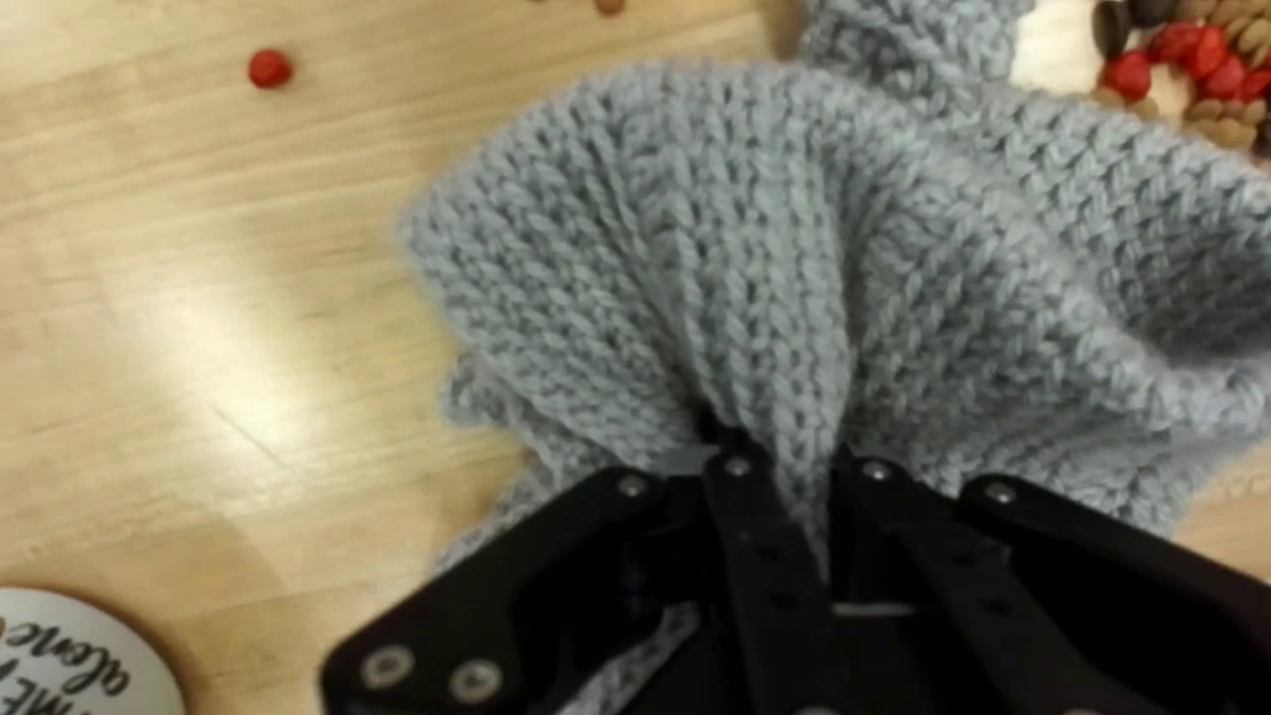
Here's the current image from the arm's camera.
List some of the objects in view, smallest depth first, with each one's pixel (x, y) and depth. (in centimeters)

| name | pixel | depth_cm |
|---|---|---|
| brown bean | [1205, 109] | 15.1 |
| brown bean | [1229, 133] | 15.2 |

